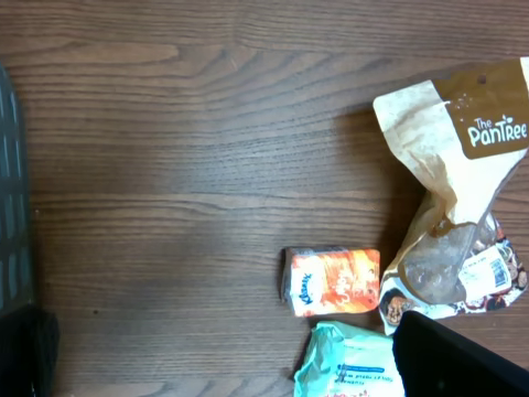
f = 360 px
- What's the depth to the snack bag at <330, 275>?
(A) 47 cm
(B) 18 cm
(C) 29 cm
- (C)
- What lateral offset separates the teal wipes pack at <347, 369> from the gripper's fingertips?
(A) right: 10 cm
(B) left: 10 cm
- (A)
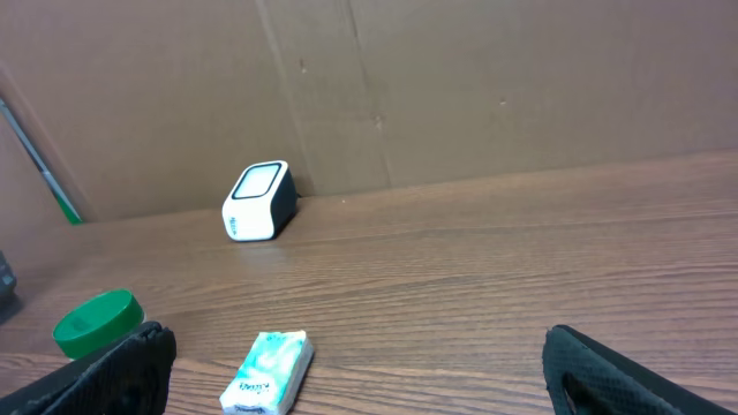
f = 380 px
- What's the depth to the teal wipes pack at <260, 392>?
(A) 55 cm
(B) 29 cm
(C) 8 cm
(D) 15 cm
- (B)
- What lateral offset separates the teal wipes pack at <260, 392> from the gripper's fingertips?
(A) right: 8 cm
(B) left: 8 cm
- (B)
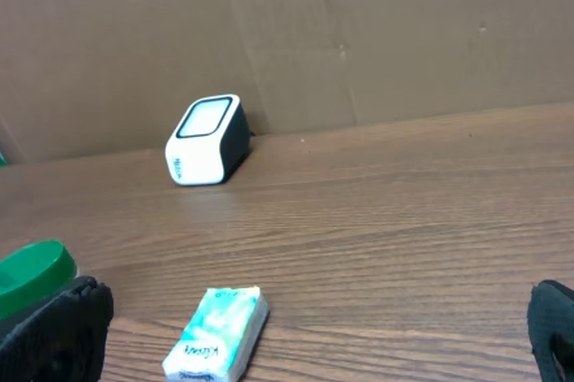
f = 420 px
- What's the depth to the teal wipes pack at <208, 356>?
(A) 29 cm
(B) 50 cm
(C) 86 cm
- (A)
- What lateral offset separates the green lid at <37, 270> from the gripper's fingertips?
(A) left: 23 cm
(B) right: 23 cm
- (A)
